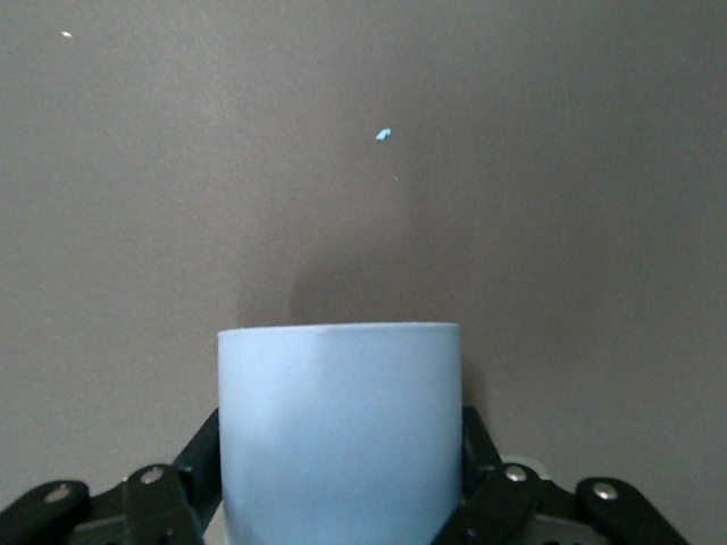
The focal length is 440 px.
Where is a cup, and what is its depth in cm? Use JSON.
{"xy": [342, 413], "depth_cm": 10.3}
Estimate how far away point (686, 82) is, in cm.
20.1
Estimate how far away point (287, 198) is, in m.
0.192
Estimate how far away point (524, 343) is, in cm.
18.8
